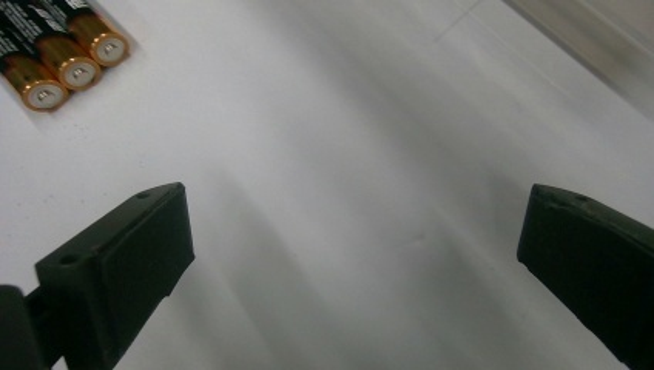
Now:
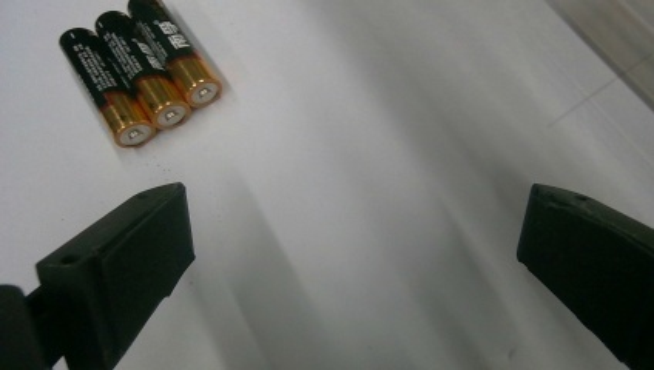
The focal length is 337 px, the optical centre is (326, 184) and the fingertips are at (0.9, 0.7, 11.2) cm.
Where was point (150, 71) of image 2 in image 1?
[51, 33]
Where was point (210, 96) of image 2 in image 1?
[118, 53]
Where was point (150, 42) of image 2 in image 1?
[48, 7]
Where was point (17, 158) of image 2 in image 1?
out of view
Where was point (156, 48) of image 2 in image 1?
[55, 12]
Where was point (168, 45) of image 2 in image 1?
[66, 6]
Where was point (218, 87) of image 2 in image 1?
[123, 43]
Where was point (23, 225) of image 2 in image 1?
out of view
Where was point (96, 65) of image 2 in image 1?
out of view
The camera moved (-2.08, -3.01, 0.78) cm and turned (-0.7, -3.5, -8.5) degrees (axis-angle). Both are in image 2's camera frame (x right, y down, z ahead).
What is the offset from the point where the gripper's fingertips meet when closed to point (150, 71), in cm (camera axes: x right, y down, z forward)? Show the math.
Match in image 1: (51, 33)
Lens distortion: small
With the camera's turn undone = (51, 33) rotated by (0.7, 3.5, 8.5) degrees = (106, -1)
Shift in y = -1 - 71 = -72 px
Pixels from centre = -1 - 184 = -185 px
Depth = (focal length × move down - pixels from centre × move ahead) / shift = (337 × (-3.01) - (-185) × 0.78) / (-72) = (-1014.37 - (-144.3)) / (-72) = -870.07 / (-72) = 12.1 cm
Right of the camera = (x - centre x) × depth / focal length = (150 - 326) × 12.1 / 337 = -6.3 cm
Down from the camera = (y - centre y) × depth / focal length = (71 - 184) × 12.1 / 337 = -4.1 cm
Offset = (right, down, depth) - fingertips = (-6.3, -4.1, 12.1) - (0.9, 0.7, 11.2) = (-7.2, -4.8, 0.9) cm
Between the fingers? no
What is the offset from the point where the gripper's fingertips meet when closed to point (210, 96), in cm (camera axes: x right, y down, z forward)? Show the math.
Match in image 1: (118, 53)
Lens distortion: small
With the camera's turn undone = (118, 53) rotated by (0.7, 3.5, 8.5) degrees = (165, 26)
Shift in y = 26 - 96 = -70 px
Pixels from centre = 26 - 184 = -158 px
Depth = (focal length × move down - pixels from centre × move ahead) / shift = (337 × (-3.01) - (-158) × 0.78) / (-70) = (-1014.37 - (-123.24)) / (-70) = -891.13 / (-70) = 12.7 cm
Right of the camera = (x - centre x) × depth / focal length = (210 - 326) × 12.7 / 337 = -4.4 cm
Down from the camera = (y - centre y) × depth / focal length = (96 - 184) × 12.7 / 337 = -3.3 cm
Offset = (right, down, depth) - fingertips = (-4.4, -3.3, 12.7) - (0.9, 0.7, 11.2) = (-5.3, -4.0, 1.5) cm
Between the fingers? no
